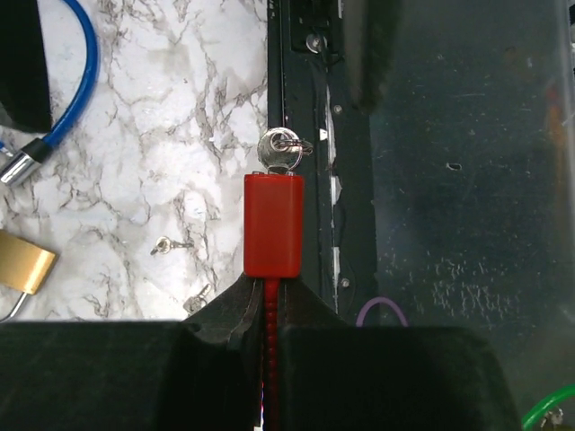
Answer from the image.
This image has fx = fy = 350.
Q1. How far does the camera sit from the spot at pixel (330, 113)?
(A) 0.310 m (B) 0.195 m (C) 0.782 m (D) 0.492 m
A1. (D) 0.492 m

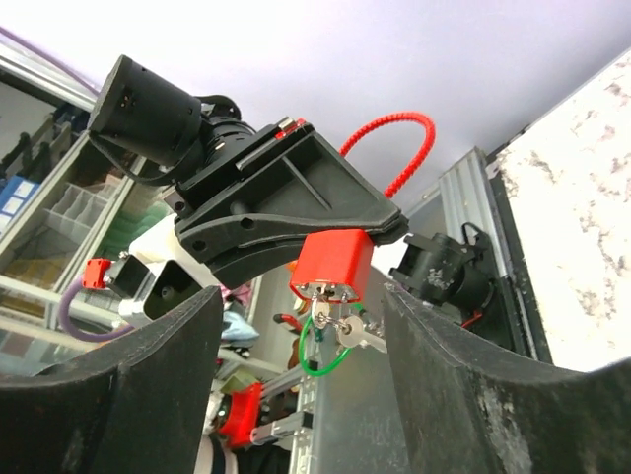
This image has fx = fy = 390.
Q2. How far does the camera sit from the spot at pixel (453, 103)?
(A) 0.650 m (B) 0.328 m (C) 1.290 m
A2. (A) 0.650 m

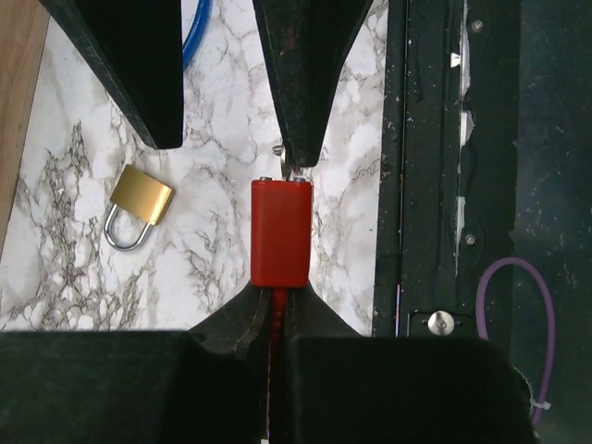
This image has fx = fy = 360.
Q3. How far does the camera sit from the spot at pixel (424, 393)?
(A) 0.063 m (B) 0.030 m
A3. (B) 0.030 m

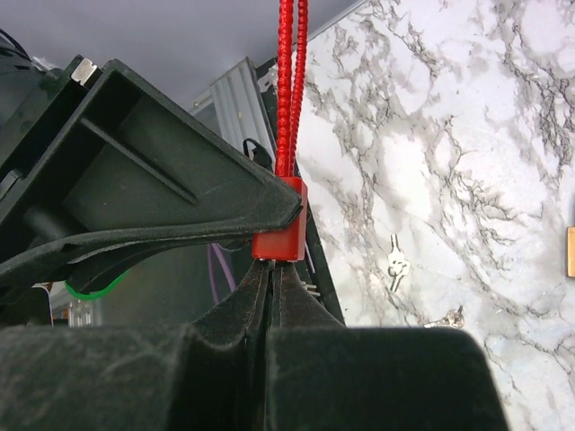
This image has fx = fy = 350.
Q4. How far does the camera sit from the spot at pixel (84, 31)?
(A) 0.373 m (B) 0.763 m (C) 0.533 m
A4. (C) 0.533 m

